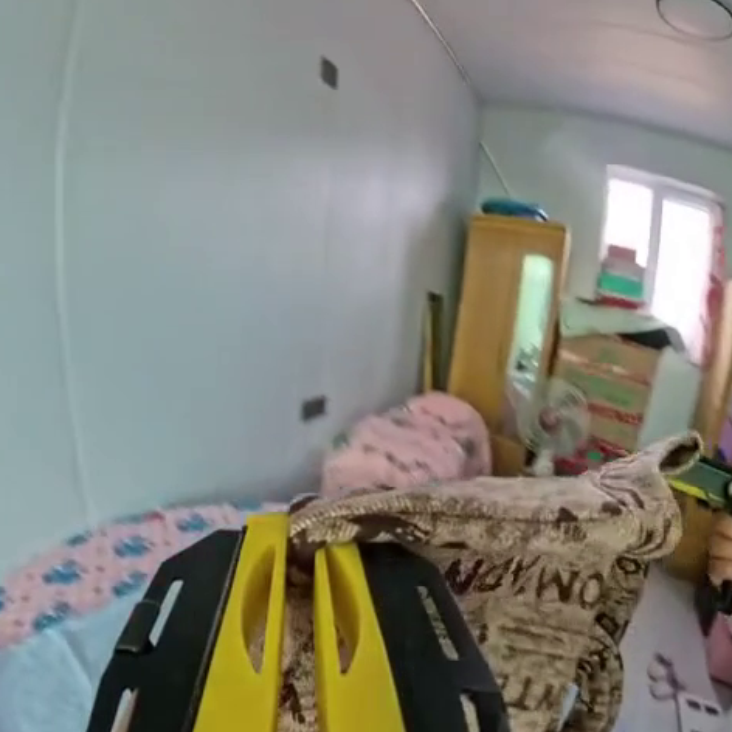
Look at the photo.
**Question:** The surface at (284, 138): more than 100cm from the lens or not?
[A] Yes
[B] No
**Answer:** A

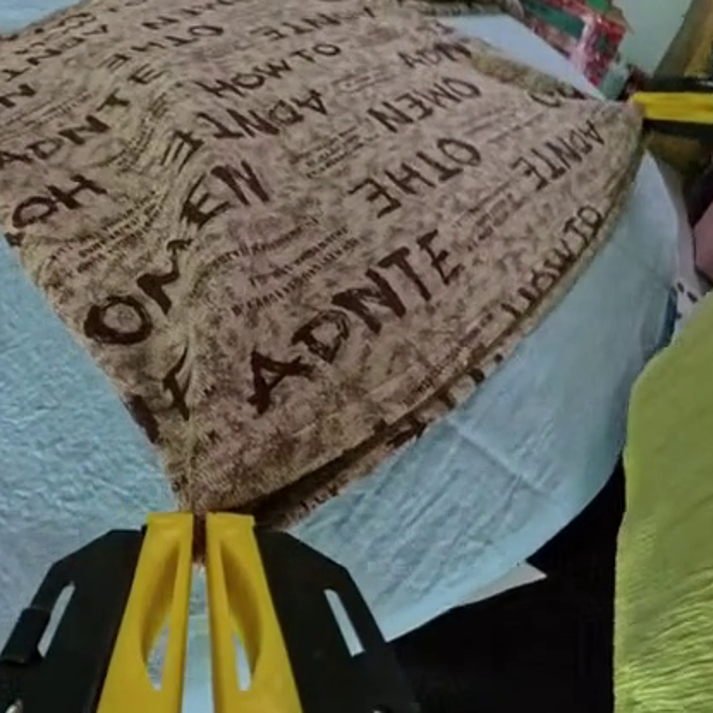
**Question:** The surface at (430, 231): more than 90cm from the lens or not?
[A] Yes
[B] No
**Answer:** B

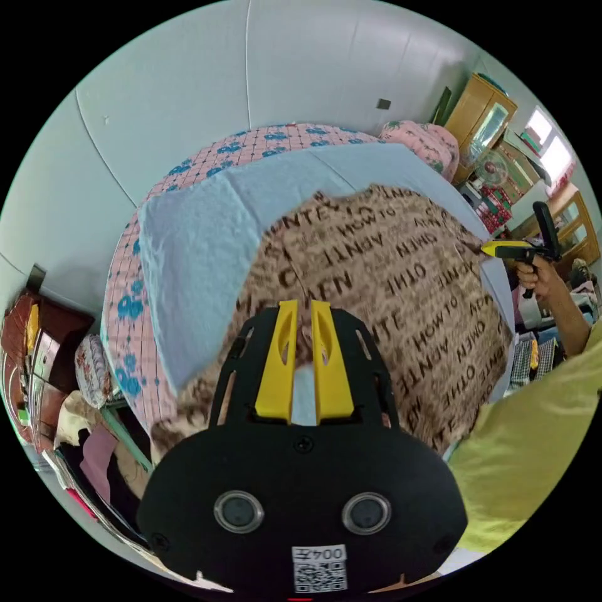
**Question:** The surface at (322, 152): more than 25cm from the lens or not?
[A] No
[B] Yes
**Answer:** B

